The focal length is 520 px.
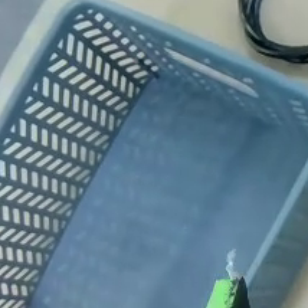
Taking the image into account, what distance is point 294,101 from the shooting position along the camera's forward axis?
29.3 centimetres

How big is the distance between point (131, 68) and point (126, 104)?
0.03 m

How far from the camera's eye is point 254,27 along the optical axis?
42.1 cm

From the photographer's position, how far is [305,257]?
0.35 metres

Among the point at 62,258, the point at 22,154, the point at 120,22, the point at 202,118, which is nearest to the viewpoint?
the point at 120,22

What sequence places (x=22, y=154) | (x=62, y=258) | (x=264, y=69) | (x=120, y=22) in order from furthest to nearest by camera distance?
(x=62, y=258), (x=22, y=154), (x=120, y=22), (x=264, y=69)

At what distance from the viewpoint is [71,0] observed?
37.1cm

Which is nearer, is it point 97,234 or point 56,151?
point 56,151

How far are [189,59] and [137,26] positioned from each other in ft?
0.14

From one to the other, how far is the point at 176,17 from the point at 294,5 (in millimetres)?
113

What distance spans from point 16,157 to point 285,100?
0.694 feet

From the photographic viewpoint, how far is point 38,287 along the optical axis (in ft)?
1.55

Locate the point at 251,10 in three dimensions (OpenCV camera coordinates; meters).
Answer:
(0.081, -0.123, 0.429)

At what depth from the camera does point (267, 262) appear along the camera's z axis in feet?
0.89

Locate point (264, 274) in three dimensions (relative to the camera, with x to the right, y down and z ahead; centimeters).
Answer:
(5.9, 6.6, 27.6)

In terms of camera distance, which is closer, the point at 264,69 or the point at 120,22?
the point at 264,69

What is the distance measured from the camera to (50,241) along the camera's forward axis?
0.46m

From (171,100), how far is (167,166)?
5.8cm

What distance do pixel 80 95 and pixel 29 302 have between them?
20.3 cm

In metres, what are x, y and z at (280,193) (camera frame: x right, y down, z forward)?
(0.094, 0.030, 0.383)

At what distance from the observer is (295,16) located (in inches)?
16.52

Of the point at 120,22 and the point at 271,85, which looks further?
the point at 120,22

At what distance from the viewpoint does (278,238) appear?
265mm
